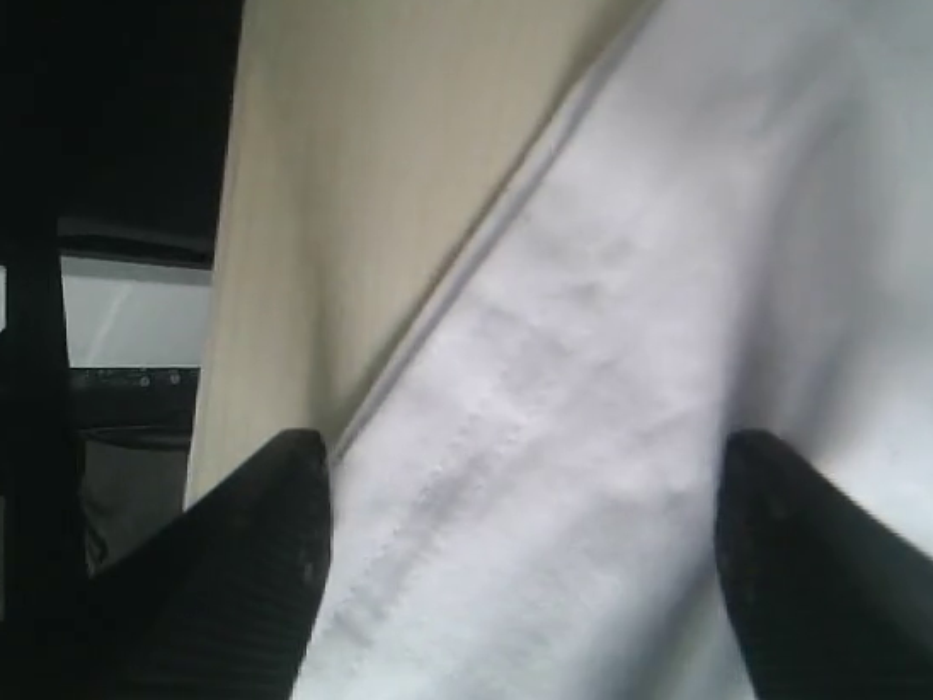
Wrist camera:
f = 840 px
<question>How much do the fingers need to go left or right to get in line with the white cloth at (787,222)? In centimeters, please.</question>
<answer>Right: 3.7 cm</answer>
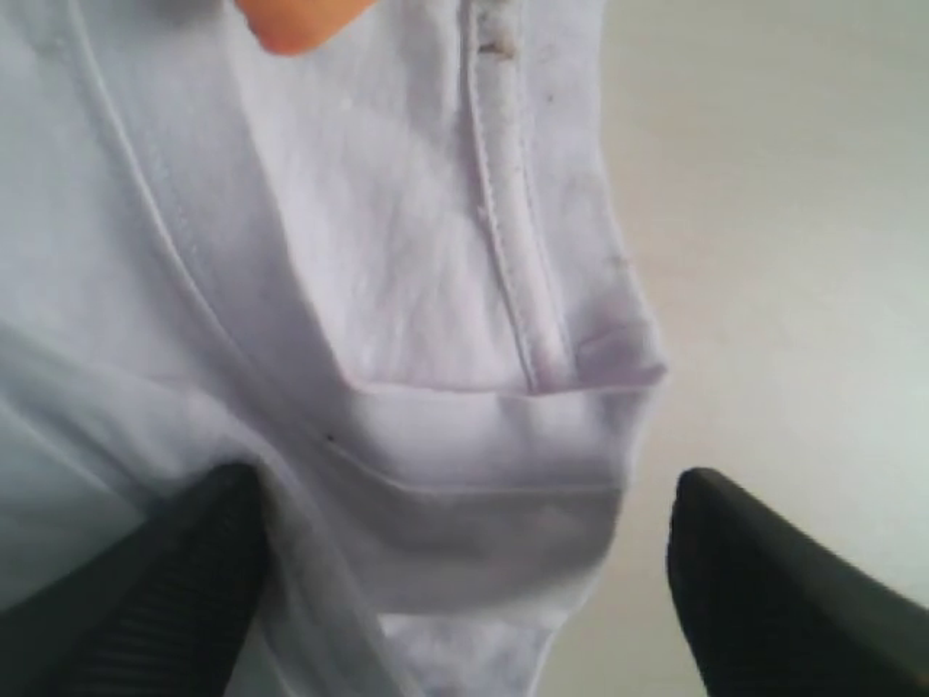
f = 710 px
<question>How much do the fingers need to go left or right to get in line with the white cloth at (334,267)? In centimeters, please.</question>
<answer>Left: 2.2 cm</answer>
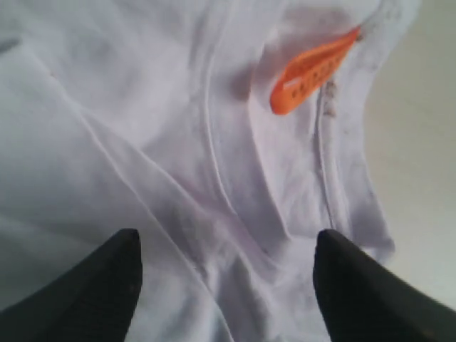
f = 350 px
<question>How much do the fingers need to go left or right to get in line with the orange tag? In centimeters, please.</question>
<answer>Right: 3.0 cm</answer>
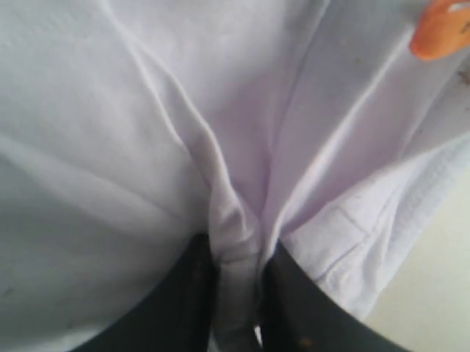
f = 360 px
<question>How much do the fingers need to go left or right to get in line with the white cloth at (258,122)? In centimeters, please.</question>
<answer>Right: 0.7 cm</answer>
